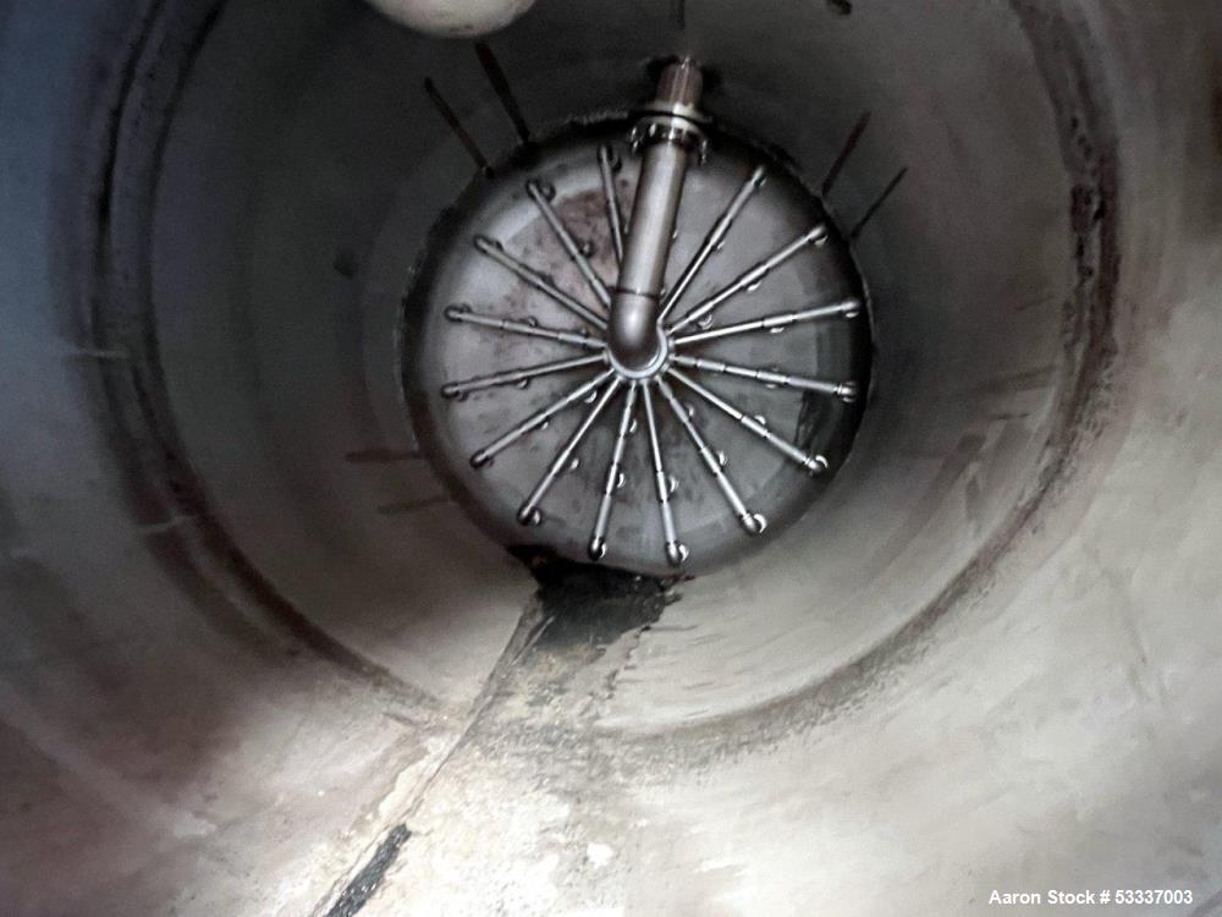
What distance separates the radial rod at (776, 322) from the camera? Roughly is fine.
about 396 cm
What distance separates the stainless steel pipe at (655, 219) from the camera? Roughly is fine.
about 350 cm
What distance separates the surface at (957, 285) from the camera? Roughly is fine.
about 337 cm
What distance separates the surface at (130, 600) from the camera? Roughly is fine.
about 280 cm
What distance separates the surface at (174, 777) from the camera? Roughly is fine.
about 275 cm
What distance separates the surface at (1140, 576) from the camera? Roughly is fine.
about 282 cm
